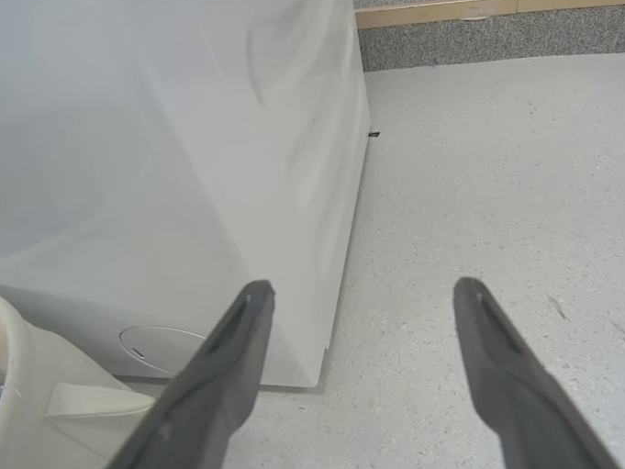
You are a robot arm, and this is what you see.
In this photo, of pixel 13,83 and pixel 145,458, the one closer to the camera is pixel 145,458.
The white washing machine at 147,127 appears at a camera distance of 0.21 m.
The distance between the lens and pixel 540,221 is 0.53 m.
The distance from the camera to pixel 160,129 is 0.21 m.
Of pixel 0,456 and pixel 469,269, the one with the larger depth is pixel 469,269.
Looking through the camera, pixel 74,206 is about 0.27 m away.
